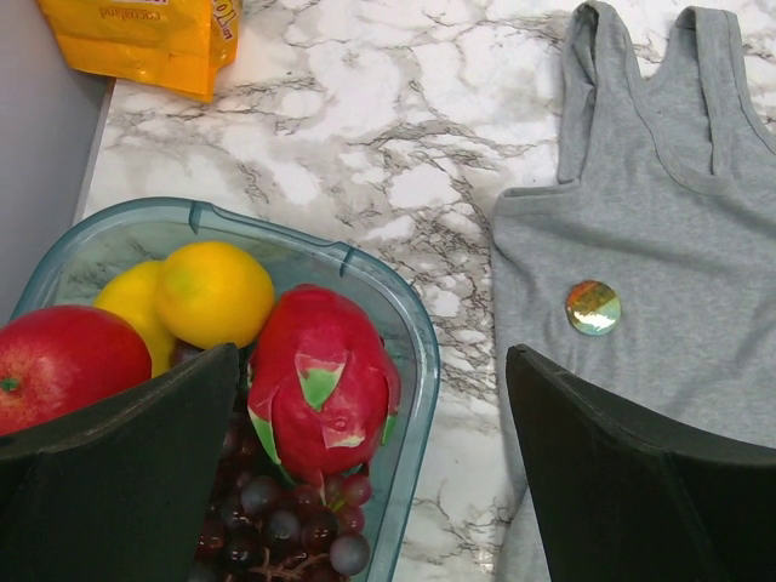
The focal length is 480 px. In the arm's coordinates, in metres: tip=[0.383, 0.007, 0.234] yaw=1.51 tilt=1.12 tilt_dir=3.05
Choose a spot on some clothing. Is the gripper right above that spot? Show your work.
Clothing: pixel (680, 218)
Going straight down, the gripper lands at: (365, 383)
Offset right in the image ~ 0.268 m
Offset up in the image ~ 0.144 m
Image right, in the arm's axes = (cos(yaw), sin(yaw)) = (cos(1.51), sin(1.51)) = (0.061, 0.998)
Image up, in the arm's axes = (-sin(yaw), cos(yaw)) = (-0.998, 0.061)
Move = offset right * image right + offset up * image up = 0.268 * (0.061, 0.998) + 0.144 * (-0.998, 0.061) = (-0.127, 0.276) m
New position = tip + move = (0.383, 0.007) + (-0.127, 0.276) = (0.256, 0.283) m
Distance to move = sqrt((-0.127)**2 + 0.276**2) = 0.304 m
Lined up (within 0.02 m)? 0.304 >= 0.02, so no
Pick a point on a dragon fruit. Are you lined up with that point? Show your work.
Dragon fruit: pixel (323, 382)
Going straight down, the gripper lands at: (365, 383)
Offset right in the image ~ -0.023 m
Offset up in the image ~ 0.000 m
Image right, in the arm's axes = (cos(yaw), sin(yaw)) = (cos(1.51), sin(1.51)) = (0.061, 0.998)
Image up, in the arm's axes = (-sin(yaw), cos(yaw)) = (-0.998, 0.061)
Move = offset right * image right + offset up * image up = -0.023 * (0.061, 0.998) + 0.000 * (-0.998, 0.061) = (-0.001, -0.023) m
New position = tip + move = (0.383, 0.007) + (-0.001, -0.023) = (0.382, -0.016) m
Distance to move = sqrt((-0.001)**2 + (-0.023)**2) = 0.023 m
Lined up (within 0.02 m)? 0.023 >= 0.02, so no
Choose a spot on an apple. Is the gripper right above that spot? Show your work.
Apple: pixel (62, 365)
Going straight down, the gripper lands at: (365, 383)
Offset right in the image ~ -0.147 m
Offset up in the image ~ 0.004 m
Image right, in the arm's axes = (cos(yaw), sin(yaw)) = (cos(1.51), sin(1.51)) = (0.061, 0.998)
Image up, in the arm's axes = (-sin(yaw), cos(yaw)) = (-0.998, 0.061)
Move = offset right * image right + offset up * image up = -0.147 * (0.061, 0.998) + 0.004 * (-0.998, 0.061) = (-0.013, -0.146) m
New position = tip + move = (0.383, 0.007) + (-0.013, -0.146) = (0.370, -0.139) m
Distance to move = sqrt((-0.013)**2 + (-0.146)**2) = 0.147 m
Lined up (within 0.02 m)? 0.147 >= 0.02, so no
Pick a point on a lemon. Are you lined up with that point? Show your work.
Lemon: pixel (212, 291)
Going straight down, the gripper lands at: (365, 383)
Offset right in the image ~ -0.087 m
Offset up in the image ~ 0.050 m
Image right, in the arm's axes = (cos(yaw), sin(yaw)) = (cos(1.51), sin(1.51)) = (0.061, 0.998)
Image up, in the arm's axes = (-sin(yaw), cos(yaw)) = (-0.998, 0.061)
Move = offset right * image right + offset up * image up = -0.087 * (0.061, 0.998) + 0.050 * (-0.998, 0.061) = (-0.055, -0.084) m
New position = tip + move = (0.383, 0.007) + (-0.055, -0.084) = (0.328, -0.077) m
Distance to move = sqrt((-0.055)**2 + (-0.084)**2) = 0.100 m
Lined up (within 0.02 m)? 0.100 >= 0.02, so no
